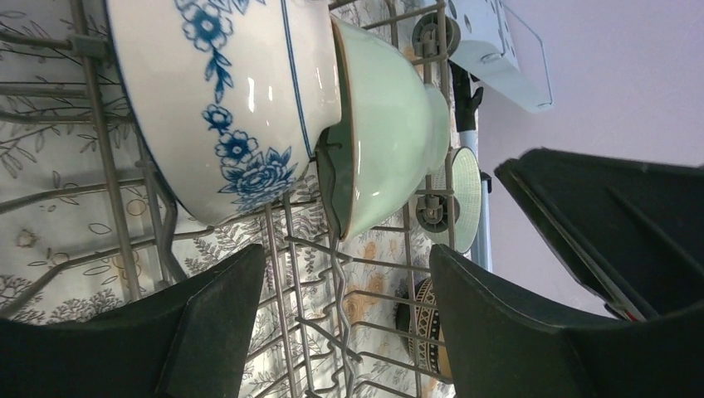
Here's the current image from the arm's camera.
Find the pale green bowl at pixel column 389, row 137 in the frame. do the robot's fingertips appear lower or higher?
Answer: lower
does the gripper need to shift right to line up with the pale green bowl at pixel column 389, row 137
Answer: yes
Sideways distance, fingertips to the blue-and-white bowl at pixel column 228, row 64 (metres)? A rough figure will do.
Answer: left: 0.03 metres
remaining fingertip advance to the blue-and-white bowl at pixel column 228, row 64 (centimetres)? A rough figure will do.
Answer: roughly 1 centimetre
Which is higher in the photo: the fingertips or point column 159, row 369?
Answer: the fingertips
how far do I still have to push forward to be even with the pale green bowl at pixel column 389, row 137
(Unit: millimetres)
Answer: roughly 43 millimetres
